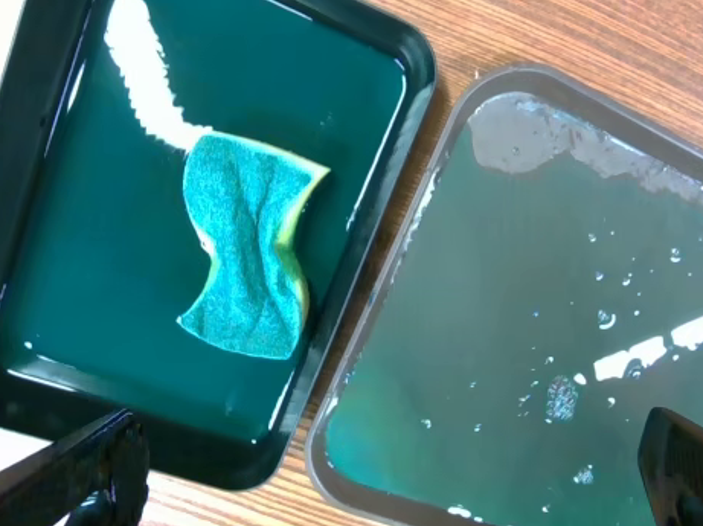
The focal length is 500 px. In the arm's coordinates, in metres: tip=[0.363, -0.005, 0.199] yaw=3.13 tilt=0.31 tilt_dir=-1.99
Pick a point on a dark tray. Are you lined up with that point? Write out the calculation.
Dark tray: pixel (299, 70)
Going straight down, the gripper lands at: (348, 262)
Error right in the picture: about -0.025 m
Error up in the picture: about 0.108 m
Picture right, in the arm's axes = (cos(yaw), sin(yaw)) = (cos(3.13), sin(3.13)) = (-1.000, 0.012)
Picture up, in the arm's axes = (-sin(yaw), cos(yaw)) = (-0.012, -1.000)
Move = error right * picture right + error up * picture up = -0.025 * (-1.000, 0.012) + 0.108 * (-0.012, -1.000) = (0.024, -0.108) m
Goal = tip + move = (0.363, -0.005) + (0.024, -0.108) = (0.387, -0.113) m
Length of the move = sqrt(0.024^2 + (-0.108)^2) = 0.111 m
Lined up (within 0.02 m)? 0.111 >= 0.02, so no
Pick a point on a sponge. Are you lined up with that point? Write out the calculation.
Sponge: pixel (249, 182)
Going straight down, the gripper lands at: (348, 262)
Error right in the picture: about -0.051 m
Error up in the picture: about 0.046 m
Picture right, in the arm's axes = (cos(yaw), sin(yaw)) = (cos(3.13), sin(3.13)) = (-1.000, 0.012)
Picture up, in the arm's axes = (-sin(yaw), cos(yaw)) = (-0.012, -1.000)
Move = error right * picture right + error up * picture up = -0.051 * (-1.000, 0.012) + 0.046 * (-0.012, -1.000) = (0.050, -0.047) m
Goal = tip + move = (0.363, -0.005) + (0.050, -0.047) = (0.413, -0.052) m
Length of the move = sqrt(0.050^2 + (-0.047)^2) = 0.069 m
Lined up (within 0.02 m)? 0.069 >= 0.02, so no
